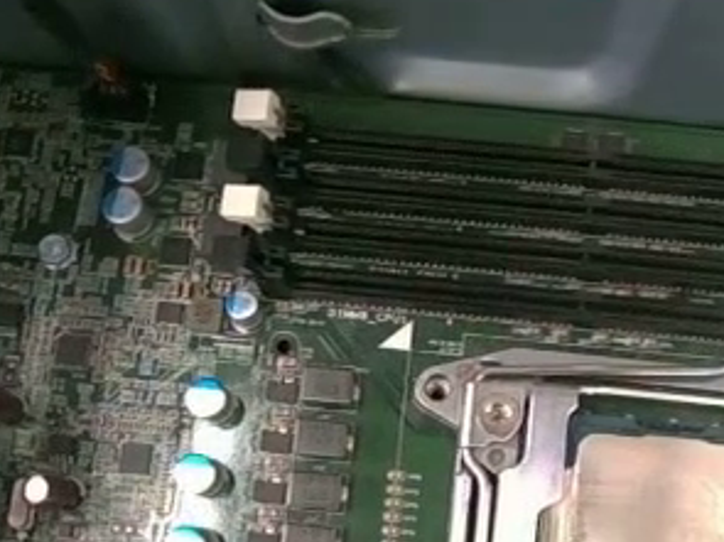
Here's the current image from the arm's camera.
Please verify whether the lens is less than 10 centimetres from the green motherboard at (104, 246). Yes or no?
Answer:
no
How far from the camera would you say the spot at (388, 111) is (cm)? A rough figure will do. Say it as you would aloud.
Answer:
twenty-one centimetres
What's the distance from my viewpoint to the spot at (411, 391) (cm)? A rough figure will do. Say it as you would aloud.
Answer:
twenty centimetres
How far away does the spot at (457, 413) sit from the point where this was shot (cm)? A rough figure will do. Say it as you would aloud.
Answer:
nineteen centimetres
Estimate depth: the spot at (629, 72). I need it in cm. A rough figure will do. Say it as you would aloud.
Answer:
twenty centimetres
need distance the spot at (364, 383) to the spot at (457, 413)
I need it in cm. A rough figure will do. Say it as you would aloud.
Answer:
two centimetres
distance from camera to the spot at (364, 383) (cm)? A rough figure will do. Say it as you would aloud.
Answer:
twenty centimetres
